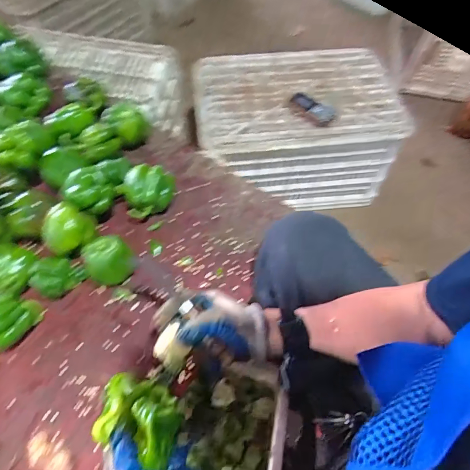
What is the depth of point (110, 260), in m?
0.56
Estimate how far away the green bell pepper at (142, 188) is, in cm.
66.5
